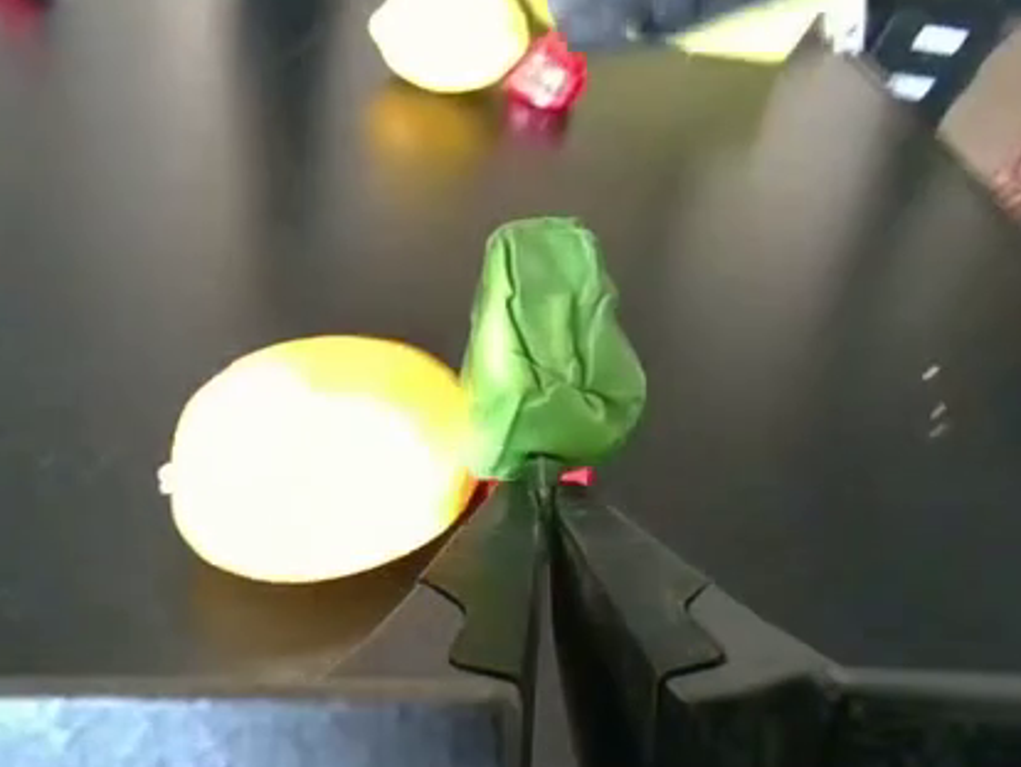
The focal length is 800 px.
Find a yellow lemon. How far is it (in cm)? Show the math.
Position in the image: (316, 484)
Edges: (305, 338), (326, 578)
Size in the image = √((326 - 305)² + (578 - 338)²) = 241 px
Physical size ≈ 5.6 cm
Distance = focal length · physical size / size in the image = 800 · 5.6 / 241 = 18.6 cm
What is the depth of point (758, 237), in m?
0.359
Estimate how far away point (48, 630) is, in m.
0.184
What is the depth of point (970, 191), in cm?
43.6
